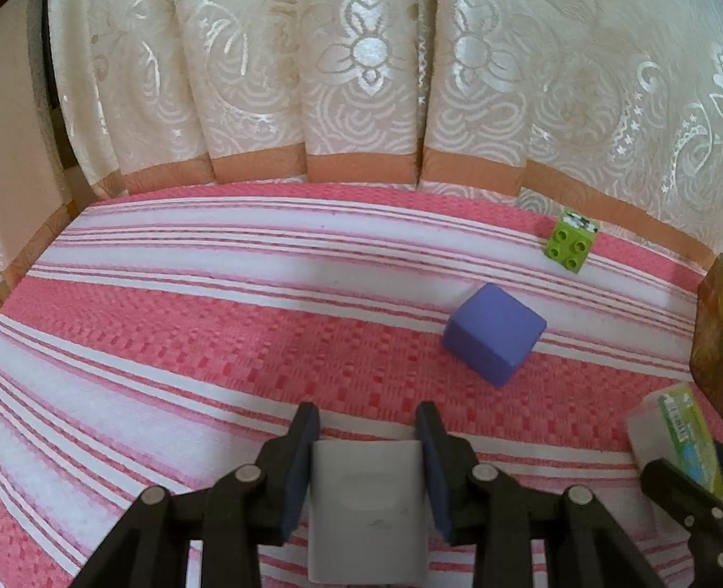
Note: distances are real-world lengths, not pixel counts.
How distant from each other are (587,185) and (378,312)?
24.6cm

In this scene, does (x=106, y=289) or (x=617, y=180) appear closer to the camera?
(x=106, y=289)

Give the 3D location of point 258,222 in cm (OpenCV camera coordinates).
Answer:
(-7.8, -5.5, 23.4)

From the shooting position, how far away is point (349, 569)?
0.232ft

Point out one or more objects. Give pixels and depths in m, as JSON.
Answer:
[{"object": "green toy brick", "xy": [572, 241], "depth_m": 0.196}, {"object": "pink striped cloth", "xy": [162, 339], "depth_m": 0.153}, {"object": "cream patterned curtain", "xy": [375, 73], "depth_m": 0.201}, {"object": "purple cube", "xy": [493, 334], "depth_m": 0.137}, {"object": "white plug adapter", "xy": [367, 510], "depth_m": 0.082}]

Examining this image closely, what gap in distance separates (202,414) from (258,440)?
0.098 ft

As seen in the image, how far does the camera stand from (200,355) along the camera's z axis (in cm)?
14.7

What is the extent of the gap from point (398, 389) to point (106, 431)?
0.145m

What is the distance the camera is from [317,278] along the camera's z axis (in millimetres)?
188

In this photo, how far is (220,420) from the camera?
12.3 centimetres

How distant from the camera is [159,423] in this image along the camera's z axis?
0.119m

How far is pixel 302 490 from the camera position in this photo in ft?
0.268

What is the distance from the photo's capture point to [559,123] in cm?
22.1

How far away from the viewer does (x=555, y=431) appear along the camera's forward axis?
121 mm

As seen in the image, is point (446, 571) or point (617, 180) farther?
point (617, 180)

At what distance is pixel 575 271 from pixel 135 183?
43.1 cm

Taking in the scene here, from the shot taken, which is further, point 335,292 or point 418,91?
point 418,91

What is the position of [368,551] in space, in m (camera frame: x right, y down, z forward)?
(0.002, 0.075, 0.074)
